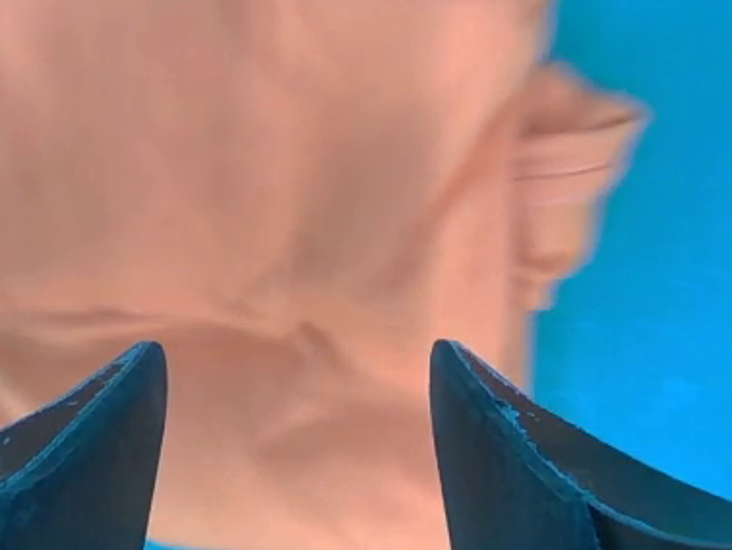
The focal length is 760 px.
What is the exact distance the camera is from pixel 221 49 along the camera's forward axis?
0.227m

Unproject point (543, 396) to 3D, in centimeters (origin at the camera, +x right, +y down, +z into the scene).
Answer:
(5.9, 4.0, 25.8)

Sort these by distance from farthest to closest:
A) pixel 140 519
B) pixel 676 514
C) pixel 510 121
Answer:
pixel 510 121 > pixel 140 519 > pixel 676 514

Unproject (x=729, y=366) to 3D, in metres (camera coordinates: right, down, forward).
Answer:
(0.115, 0.029, 0.249)

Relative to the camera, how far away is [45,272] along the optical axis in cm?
24.0

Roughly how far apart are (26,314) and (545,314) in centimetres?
17.1

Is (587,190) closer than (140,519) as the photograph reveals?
No

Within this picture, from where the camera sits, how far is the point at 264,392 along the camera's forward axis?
248 millimetres

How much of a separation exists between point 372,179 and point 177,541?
0.140 meters

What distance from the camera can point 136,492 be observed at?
0.386ft

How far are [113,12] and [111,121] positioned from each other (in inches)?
1.31

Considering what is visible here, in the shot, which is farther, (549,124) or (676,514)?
(549,124)

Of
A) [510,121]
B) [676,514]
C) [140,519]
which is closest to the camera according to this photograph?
[676,514]

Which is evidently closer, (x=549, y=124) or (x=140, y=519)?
(x=140, y=519)

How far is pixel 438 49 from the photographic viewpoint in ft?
0.729

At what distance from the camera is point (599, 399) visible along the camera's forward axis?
25.6 centimetres

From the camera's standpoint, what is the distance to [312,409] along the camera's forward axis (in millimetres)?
246

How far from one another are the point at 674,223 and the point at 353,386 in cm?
11.4

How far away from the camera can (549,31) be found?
23.9 centimetres

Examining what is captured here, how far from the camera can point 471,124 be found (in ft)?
0.732

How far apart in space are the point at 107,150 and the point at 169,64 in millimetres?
33

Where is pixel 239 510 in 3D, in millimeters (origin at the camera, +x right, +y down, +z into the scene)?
(-42, 78, 251)

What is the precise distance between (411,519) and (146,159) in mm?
142
